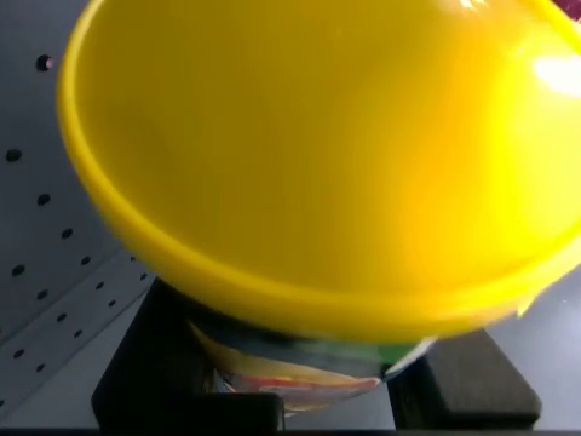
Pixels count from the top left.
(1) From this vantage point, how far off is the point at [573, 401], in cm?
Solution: 22.0
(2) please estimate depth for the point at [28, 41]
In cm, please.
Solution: 14.9
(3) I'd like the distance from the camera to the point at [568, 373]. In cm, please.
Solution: 23.0
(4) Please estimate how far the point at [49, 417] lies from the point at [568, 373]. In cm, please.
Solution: 29.0
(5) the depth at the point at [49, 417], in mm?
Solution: 207
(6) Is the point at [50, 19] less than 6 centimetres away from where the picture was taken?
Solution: no
